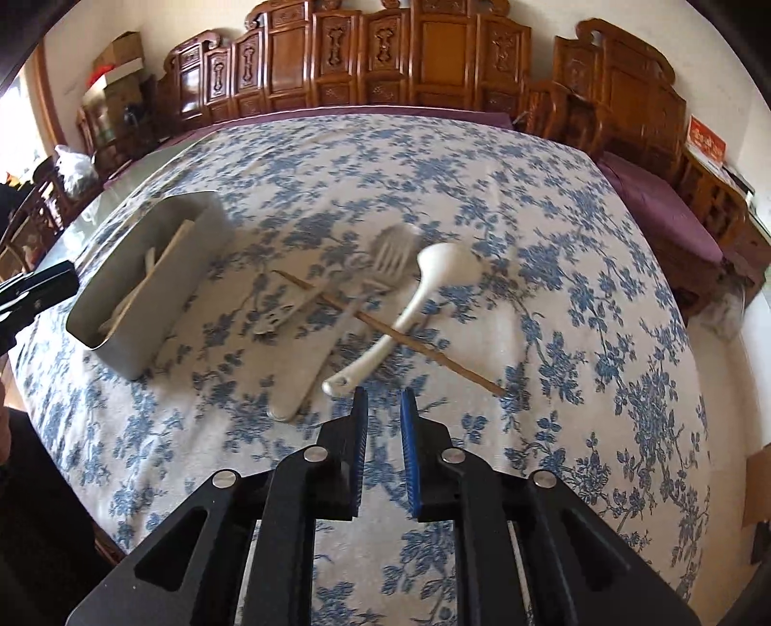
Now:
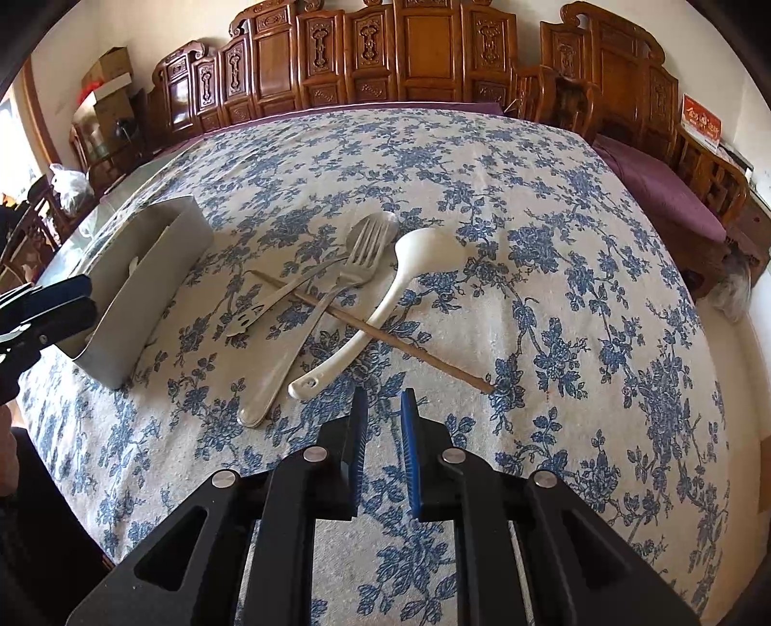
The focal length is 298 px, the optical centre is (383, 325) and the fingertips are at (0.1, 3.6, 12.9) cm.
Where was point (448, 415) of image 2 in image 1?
[464, 414]
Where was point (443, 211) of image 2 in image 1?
[459, 225]
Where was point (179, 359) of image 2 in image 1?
[203, 354]
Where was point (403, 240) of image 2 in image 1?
[425, 253]
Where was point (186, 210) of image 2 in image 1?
[210, 206]
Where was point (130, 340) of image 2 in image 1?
[149, 332]
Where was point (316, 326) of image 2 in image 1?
[344, 328]
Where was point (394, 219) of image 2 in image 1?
[416, 232]
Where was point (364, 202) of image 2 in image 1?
[384, 211]
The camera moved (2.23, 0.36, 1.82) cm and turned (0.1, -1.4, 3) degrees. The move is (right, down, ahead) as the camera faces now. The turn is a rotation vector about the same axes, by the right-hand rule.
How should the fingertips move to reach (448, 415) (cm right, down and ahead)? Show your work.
Match in image 1: (464, 414)
Lens distortion: too large to triangulate
Depth ≈ 15.6 cm
Right of the camera ≈ 3.6 cm
Down from the camera ≈ 5.0 cm
Offset = (right, down, depth) - fingertips = (3.6, 5.0, 15.6) - (0.1, 3.6, 12.9) = (3.5, 1.4, 2.7) cm
Is that point where the fingertips would close? no
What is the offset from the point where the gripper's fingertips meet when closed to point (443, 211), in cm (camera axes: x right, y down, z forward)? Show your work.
Match in image 1: (459, 225)
Lens distortion: too large to triangulate
Depth ≈ 26.4 cm
Right of the camera ≈ 5.7 cm
Down from the camera ≈ -10.8 cm
Offset = (right, down, depth) - fingertips = (5.7, -10.8, 26.4) - (0.1, 3.6, 12.9) = (5.6, -14.4, 13.5) cm
Is that point where the fingertips would close? no
